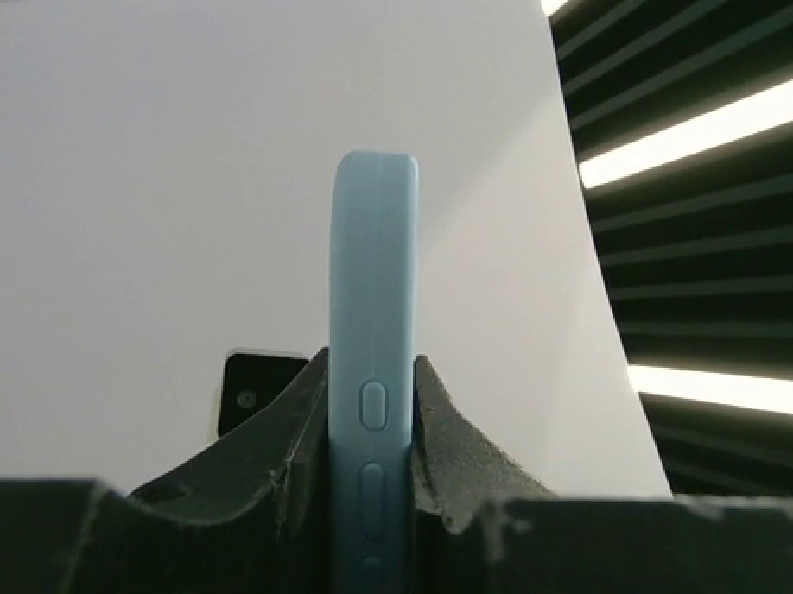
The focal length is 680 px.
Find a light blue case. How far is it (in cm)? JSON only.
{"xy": [372, 358], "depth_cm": 9.3}
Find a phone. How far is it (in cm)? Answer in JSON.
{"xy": [256, 375], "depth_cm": 30.7}
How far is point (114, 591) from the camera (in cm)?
3.8
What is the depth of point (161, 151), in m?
0.82
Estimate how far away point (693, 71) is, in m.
2.30
